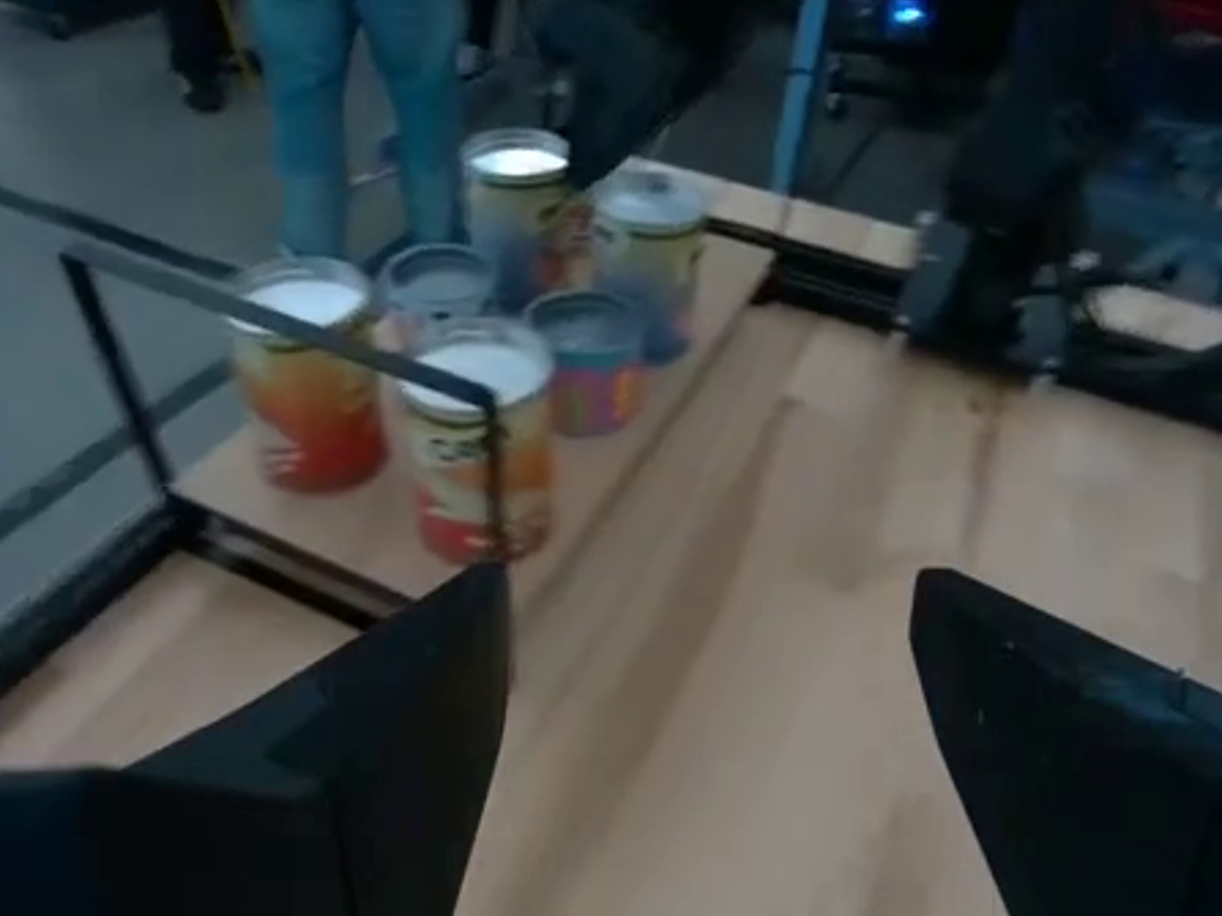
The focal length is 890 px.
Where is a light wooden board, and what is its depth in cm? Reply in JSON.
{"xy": [354, 526], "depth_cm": 44.2}
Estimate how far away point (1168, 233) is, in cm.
224.7
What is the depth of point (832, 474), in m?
0.568
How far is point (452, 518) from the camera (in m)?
0.405
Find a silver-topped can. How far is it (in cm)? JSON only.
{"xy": [652, 209], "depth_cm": 50.2}
